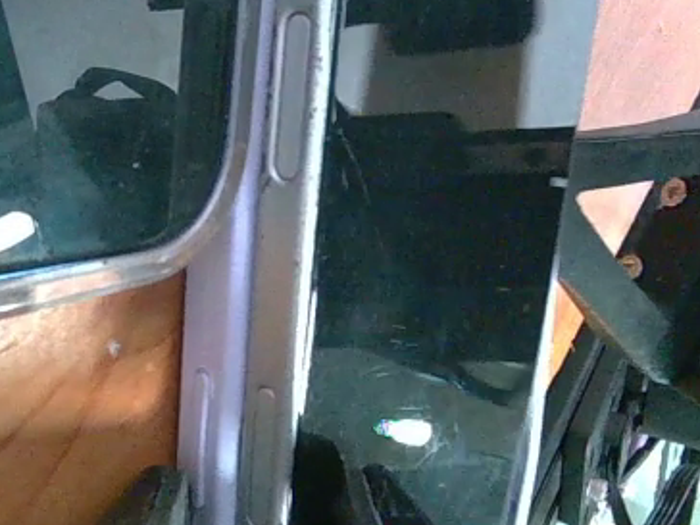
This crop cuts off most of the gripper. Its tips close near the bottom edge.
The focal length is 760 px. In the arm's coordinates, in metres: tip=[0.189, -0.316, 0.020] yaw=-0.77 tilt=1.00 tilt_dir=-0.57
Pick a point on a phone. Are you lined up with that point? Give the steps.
Phone: at (250, 312)
Going straight down, the gripper lands at: (266, 512)
Gap right in the picture ≈ -0.004 m
Gap up in the picture ≈ 0.028 m
Picture right, in the arm's axes = (cos(yaw), sin(yaw)) = (cos(-0.77), sin(-0.77)) = (0.718, -0.696)
Picture up, in the arm's axes = (-sin(yaw), cos(yaw)) = (0.696, 0.718)
Move = gap right × picture right + gap up × picture up = -0.004 × (0.718, -0.696) + 0.028 × (0.696, 0.718) = (0.017, 0.023) m
Target = tip + move = (0.189, -0.316) + (0.017, 0.023) = (0.206, -0.293) m
Distance to move = √(0.017² + 0.023²) = 0.029 m
Lined up (within 0.02 m)? 0.029 ≥ 0.02, so no
